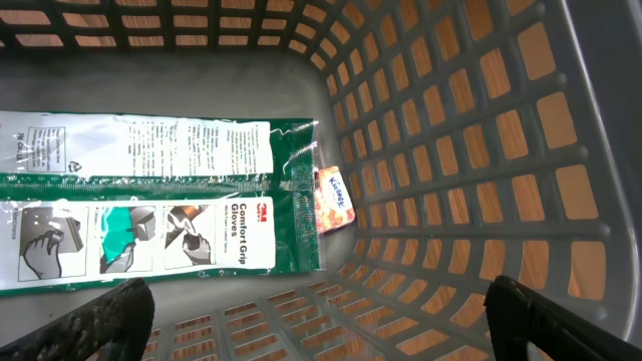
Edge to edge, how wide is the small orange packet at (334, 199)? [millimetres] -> 32
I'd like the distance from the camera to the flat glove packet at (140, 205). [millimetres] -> 254
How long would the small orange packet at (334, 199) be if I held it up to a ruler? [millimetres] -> 56
